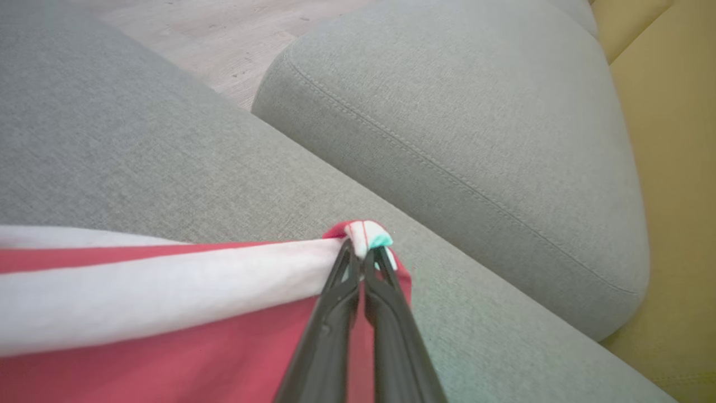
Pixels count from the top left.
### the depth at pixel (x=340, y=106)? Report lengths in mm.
307 mm, roughly.

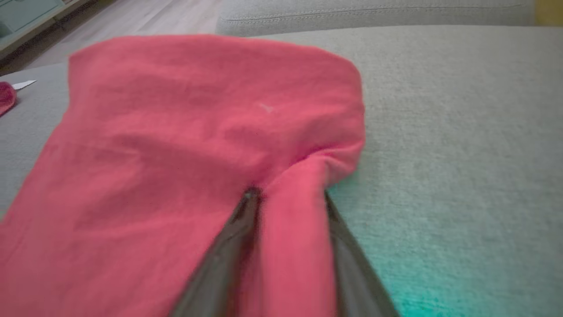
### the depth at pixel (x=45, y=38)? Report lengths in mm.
1623 mm, roughly.

